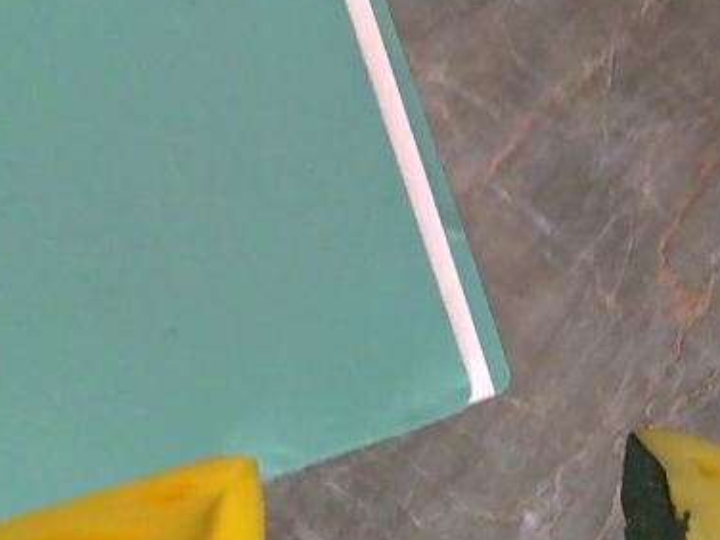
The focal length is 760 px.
Query: Which way must you shift to be aligned with the files at (x=385, y=96): left or right?
Result: left
Query: Ignoring left-right and up-down, how far ahead of the fingers along the gripper's pointing direction is the files at (x=385, y=96) in centimeters? No need to be exact.
Result: 15
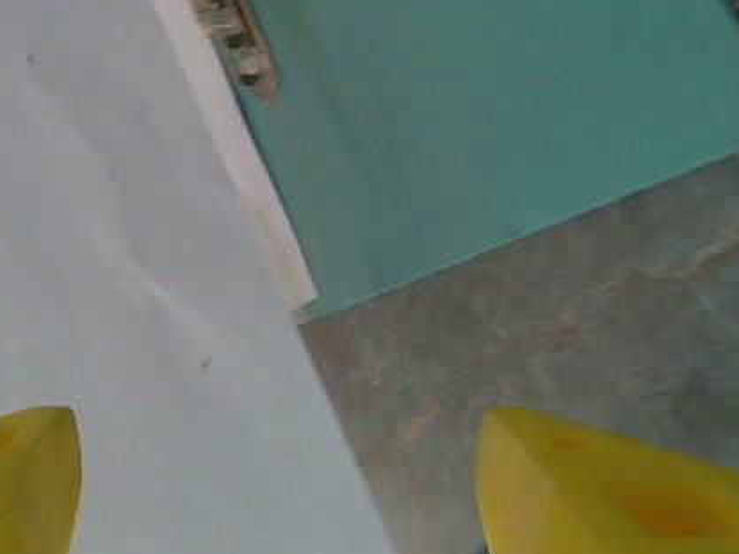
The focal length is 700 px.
Query: Which way must you shift to be aligned with the metal clip at (x=228, y=22): left or right?
Result: left
Query: Ignoring left-right and up-down, how far ahead of the fingers along the gripper's pointing direction is the metal clip at (x=228, y=22) in centimeters? No need to be exact.
Result: 28
